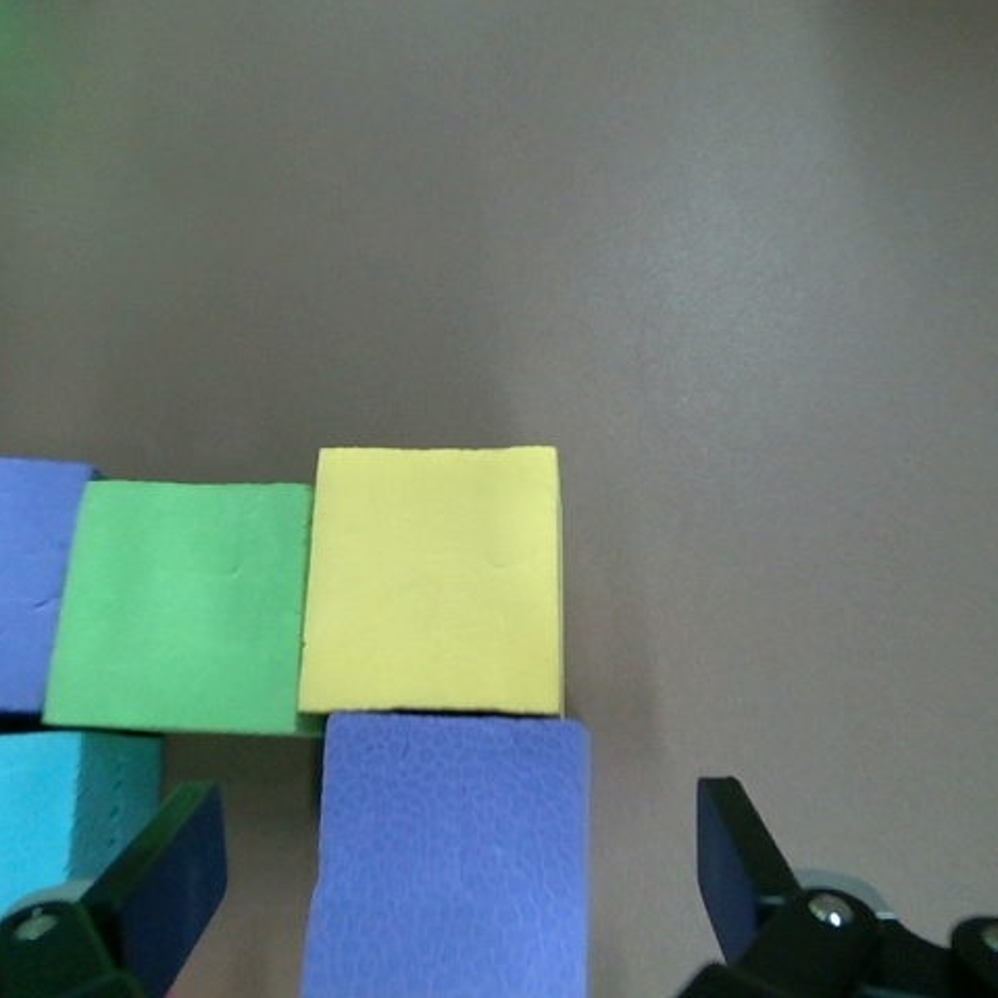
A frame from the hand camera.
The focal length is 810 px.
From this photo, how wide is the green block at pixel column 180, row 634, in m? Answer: ~0.055m.
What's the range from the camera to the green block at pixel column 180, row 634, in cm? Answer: ~18.1cm.
